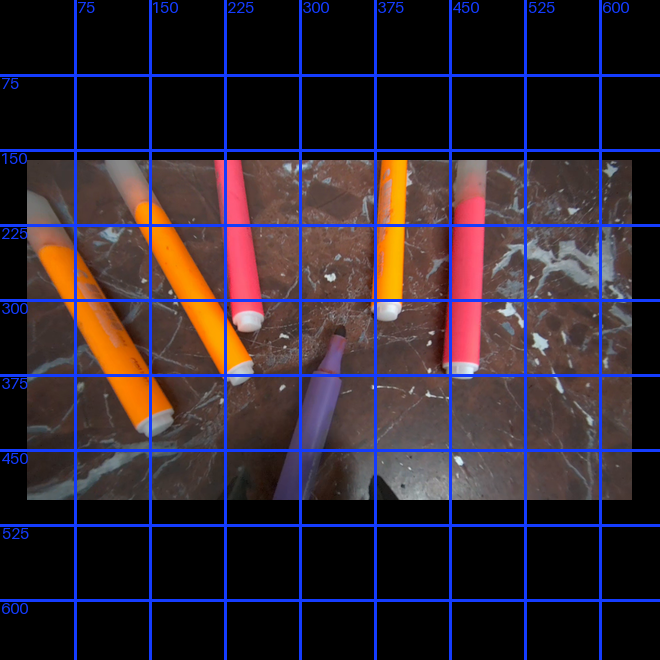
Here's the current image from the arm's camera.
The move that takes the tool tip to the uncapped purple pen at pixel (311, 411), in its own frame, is zero centimetres right, two centimetres up and two centimetres forward.
